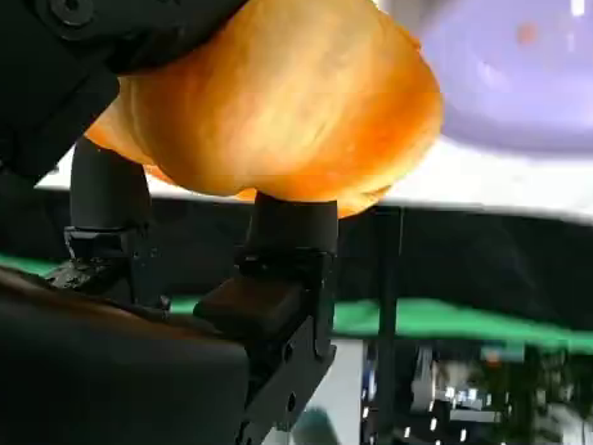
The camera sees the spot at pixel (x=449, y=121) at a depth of 11 inches.
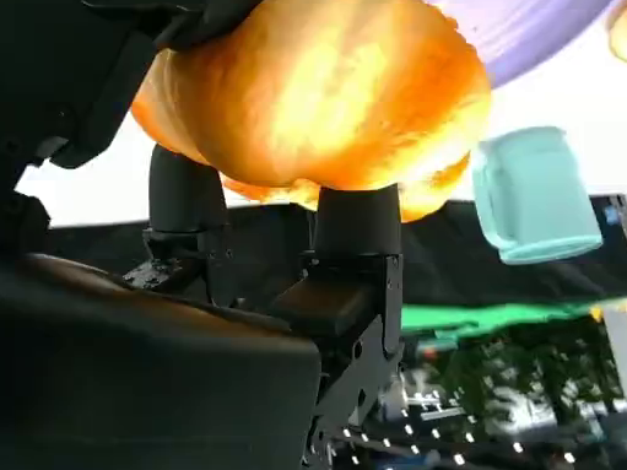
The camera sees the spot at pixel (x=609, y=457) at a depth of 129 inches.
